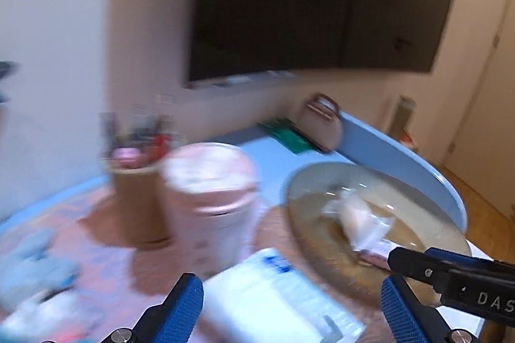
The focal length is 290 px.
Would getting the white pouch to the white flat packet involve moving it closer to the camera or farther from the camera?
=> Closer.
Considering the gripper fingers open to 20 cm, is the pink lidded container @ 212,206 too wide to fit between them? True or false?
=> False.
Is the white pouch on the right-hand or left-hand side of the white flat packet in this picture?
=> Right.
If the white pouch were picked up and set down at the pink lidded container @ 212,206, which way would it have moved across the image: left or right?
=> Left.
